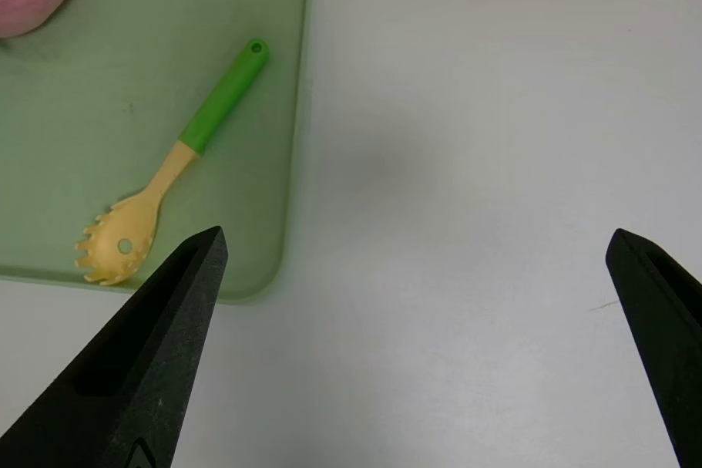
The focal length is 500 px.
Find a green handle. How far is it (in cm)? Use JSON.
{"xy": [225, 95], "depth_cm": 29.9}
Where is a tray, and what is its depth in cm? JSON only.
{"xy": [26, 132], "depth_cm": 31.5}
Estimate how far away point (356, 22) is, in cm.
30.6
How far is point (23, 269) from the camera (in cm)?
32.0
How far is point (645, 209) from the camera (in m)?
0.305
